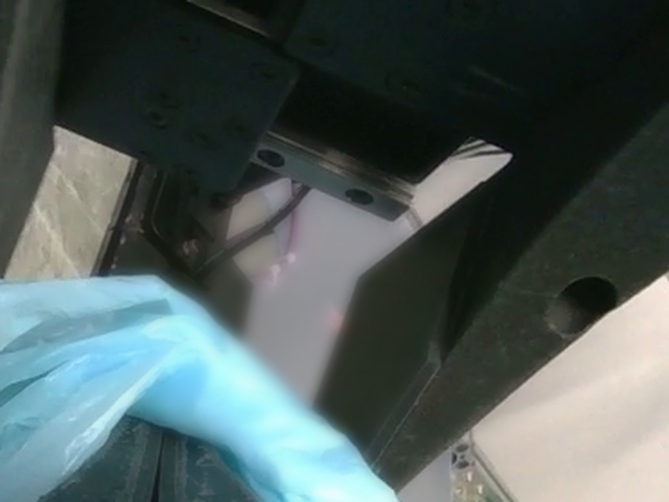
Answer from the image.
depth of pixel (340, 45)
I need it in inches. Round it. 5in
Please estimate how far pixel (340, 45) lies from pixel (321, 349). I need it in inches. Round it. 21in
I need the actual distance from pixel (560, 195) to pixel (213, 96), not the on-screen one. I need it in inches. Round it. 2in
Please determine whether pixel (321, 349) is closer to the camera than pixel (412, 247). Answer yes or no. no
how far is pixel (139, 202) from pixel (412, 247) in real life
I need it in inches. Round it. 14in
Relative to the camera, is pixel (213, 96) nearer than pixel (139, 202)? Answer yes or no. yes
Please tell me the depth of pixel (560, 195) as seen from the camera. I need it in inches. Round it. 4in
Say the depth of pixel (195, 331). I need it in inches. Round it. 4in
